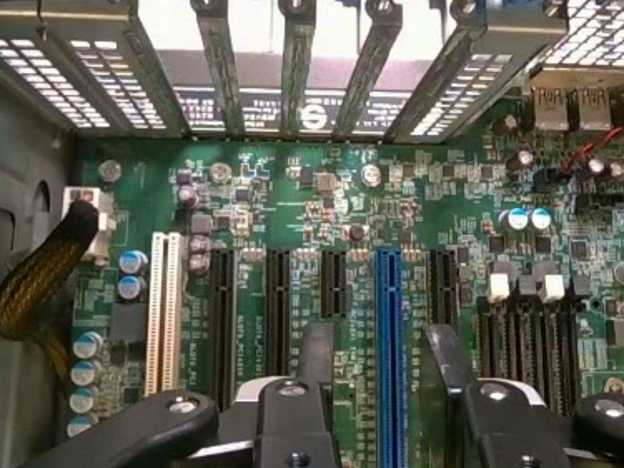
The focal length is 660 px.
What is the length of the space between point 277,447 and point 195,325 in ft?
0.505

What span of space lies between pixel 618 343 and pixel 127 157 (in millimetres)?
199

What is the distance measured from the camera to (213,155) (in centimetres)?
25.4

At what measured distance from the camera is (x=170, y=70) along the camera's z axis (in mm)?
183

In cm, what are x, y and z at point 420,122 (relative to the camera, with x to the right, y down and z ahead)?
(3.8, -3.9, 22.8)

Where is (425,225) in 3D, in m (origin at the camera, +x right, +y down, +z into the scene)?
(0.044, -0.003, 0.255)

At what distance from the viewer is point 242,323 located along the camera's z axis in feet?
0.807

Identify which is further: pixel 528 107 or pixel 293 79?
pixel 528 107

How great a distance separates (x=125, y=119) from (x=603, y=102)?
0.590ft

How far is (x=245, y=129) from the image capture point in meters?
0.242

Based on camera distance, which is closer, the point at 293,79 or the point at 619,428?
the point at 619,428

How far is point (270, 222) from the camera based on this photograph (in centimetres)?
25.2

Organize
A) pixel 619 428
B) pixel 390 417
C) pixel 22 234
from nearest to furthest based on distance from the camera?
pixel 619 428 → pixel 22 234 → pixel 390 417

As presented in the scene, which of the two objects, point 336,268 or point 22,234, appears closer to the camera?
point 22,234

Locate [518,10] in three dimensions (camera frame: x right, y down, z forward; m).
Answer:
(0.049, -0.053, 0.150)

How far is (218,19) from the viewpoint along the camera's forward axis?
0.486ft

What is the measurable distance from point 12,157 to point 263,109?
0.081m

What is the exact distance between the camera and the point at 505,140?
260 millimetres

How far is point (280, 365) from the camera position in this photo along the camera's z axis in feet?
0.792

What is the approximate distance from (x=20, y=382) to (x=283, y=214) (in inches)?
4.18

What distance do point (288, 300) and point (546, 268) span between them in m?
0.099

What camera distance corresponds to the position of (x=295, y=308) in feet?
0.811

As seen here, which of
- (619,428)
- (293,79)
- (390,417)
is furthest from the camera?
(390,417)
